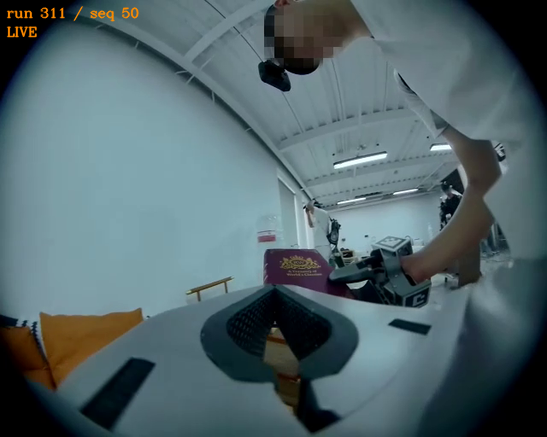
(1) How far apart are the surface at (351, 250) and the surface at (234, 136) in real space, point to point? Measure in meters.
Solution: Roughly 4.56 metres.
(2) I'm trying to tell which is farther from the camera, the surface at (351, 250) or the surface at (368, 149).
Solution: Looks like the surface at (351, 250).
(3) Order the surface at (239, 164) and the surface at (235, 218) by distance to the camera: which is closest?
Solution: That would be the surface at (235, 218).
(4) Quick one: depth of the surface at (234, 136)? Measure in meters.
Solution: About 1.57 metres from the camera.
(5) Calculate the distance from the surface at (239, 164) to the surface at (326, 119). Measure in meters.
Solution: approx 1.82 metres
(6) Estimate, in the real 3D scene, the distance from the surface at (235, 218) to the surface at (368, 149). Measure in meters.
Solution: Somewhere around 3.61 metres.
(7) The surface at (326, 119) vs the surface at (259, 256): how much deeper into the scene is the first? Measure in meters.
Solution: 0.68 metres more distance.
